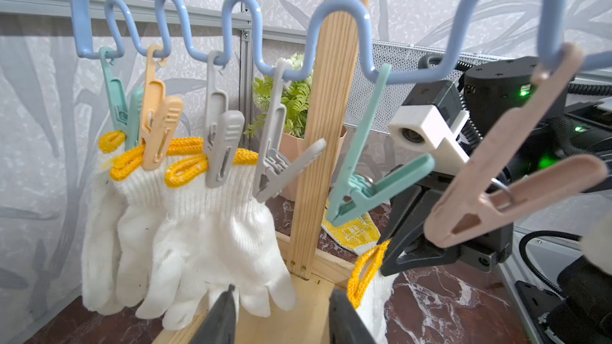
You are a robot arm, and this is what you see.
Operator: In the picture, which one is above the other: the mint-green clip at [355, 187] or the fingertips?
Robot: In the picture, the mint-green clip at [355, 187] is above the fingertips.
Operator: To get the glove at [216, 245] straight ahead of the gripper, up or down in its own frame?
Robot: To aim directly at the glove at [216, 245], the end effector must shift, in its own frame, down.
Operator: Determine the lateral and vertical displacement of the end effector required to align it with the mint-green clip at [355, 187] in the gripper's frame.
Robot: The alignment correction needed for the mint-green clip at [355, 187] in the tool frame is 39mm to the right and 22mm up.
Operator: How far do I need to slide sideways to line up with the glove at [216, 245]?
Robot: The sideways correction needed to align the end effector with the glove at [216, 245] is 56mm to the left.
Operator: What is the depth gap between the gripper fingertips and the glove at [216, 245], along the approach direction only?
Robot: Moving straight along its axis, the tool tip reaches the level of the glove at [216, 245] after 90mm.
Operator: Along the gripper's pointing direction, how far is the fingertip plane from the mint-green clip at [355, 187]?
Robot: Ignoring sideways offset, the mint-green clip at [355, 187] is ahead of the fingertips along the tool axis by 46mm.
